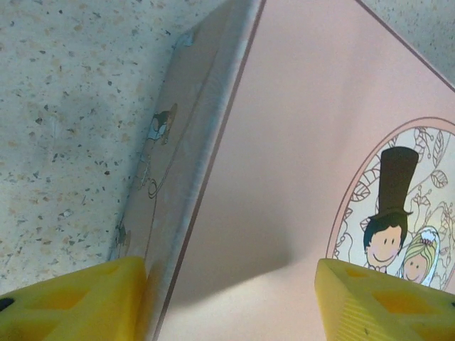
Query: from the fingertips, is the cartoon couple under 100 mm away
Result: Yes
